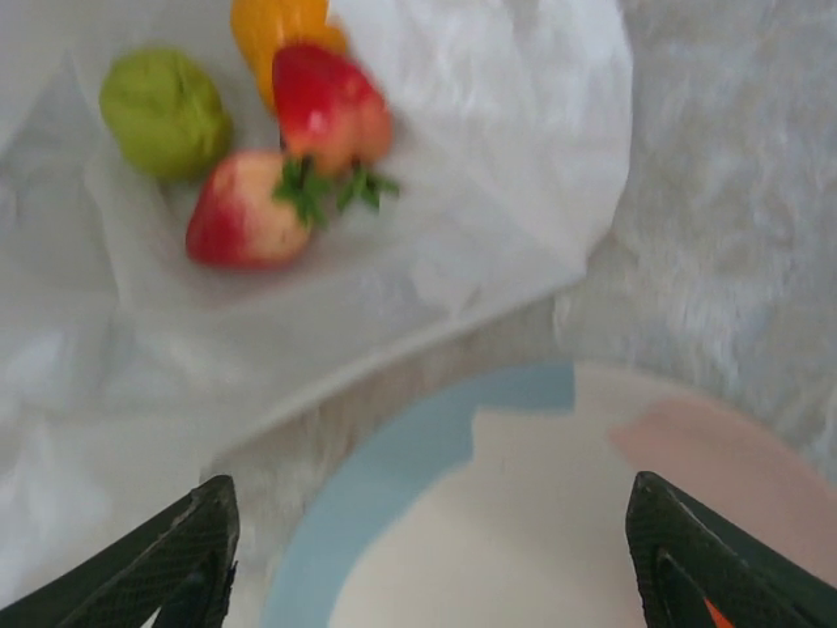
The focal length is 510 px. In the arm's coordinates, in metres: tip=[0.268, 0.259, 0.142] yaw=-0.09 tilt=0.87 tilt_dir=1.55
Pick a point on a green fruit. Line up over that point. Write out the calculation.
Green fruit: at (162, 111)
Spot straight below the gripper: (459, 522)
Gap right in the image ≈ -0.145 m
Gap up in the image ≈ 0.194 m
Image right, in the arm's axes = (cos(yaw), sin(yaw)) = (cos(-0.09), sin(-0.09)) = (0.996, -0.090)
Image up, in the arm's axes = (-sin(yaw), cos(yaw)) = (0.090, 0.996)
Move = gap right · image right + gap up · image up = -0.145 · (0.996, -0.090) + 0.194 · (0.090, 0.996) = (-0.127, 0.206) m
Goal = tip + move = (0.268, 0.259) + (-0.127, 0.206) = (0.141, 0.465) m
Distance to move = √((-0.127)² + 0.206²) = 0.242 m
Lined up before the move (within 0.02 m)? 0.242 ≥ 0.02, so no
